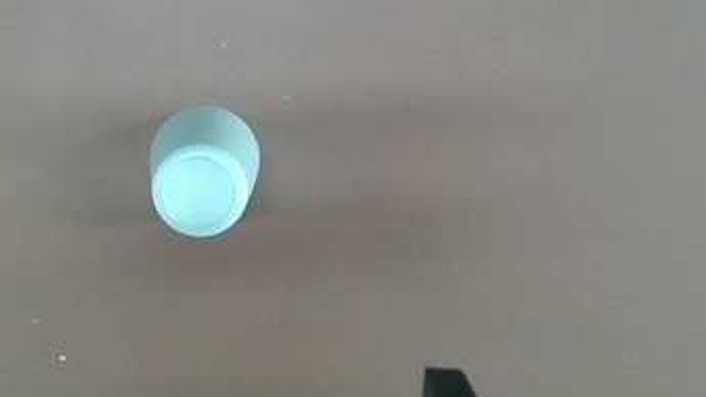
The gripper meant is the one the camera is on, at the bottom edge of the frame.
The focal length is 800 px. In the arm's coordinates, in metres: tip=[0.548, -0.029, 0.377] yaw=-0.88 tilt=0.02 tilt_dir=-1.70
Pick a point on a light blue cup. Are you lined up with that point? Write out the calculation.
Light blue cup: pixel (207, 148)
Spot straight below the gripper: (222, 123)
Offset right in the image ≈ -0.009 m
Offset up in the image ≈ -0.006 m
Image right, in the arm's axes = (cos(yaw), sin(yaw)) = (cos(-0.88), sin(-0.88)) = (0.637, -0.771)
Image up, in the arm's axes = (-sin(yaw), cos(yaw)) = (0.771, 0.637)
Move = offset right * image right + offset up * image up = -0.009 * (0.637, -0.771) + (-0.006) * (0.771, 0.637) = (-0.010, 0.003) m
Target = tip + move = (0.548, -0.029) + (-0.010, 0.003) = (0.538, -0.026) m
Length of the move = sqrt((-0.010)^2 + 0.003^2) = 0.010 m
Lined up (within 0.02 m)? 0.010 < 0.02, so yes
